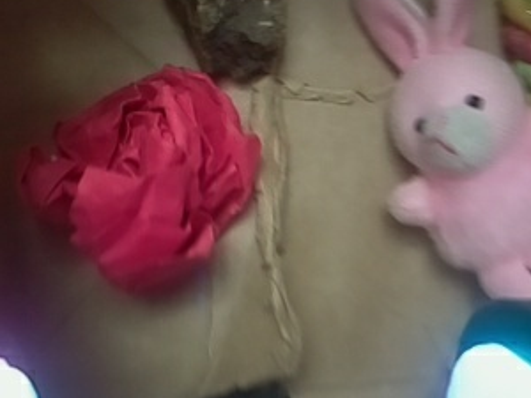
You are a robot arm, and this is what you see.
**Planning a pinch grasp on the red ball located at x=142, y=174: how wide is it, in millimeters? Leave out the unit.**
55

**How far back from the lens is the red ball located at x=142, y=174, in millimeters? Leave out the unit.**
132

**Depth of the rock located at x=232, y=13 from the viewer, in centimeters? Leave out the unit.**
15.0

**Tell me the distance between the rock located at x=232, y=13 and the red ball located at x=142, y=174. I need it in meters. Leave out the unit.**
0.049

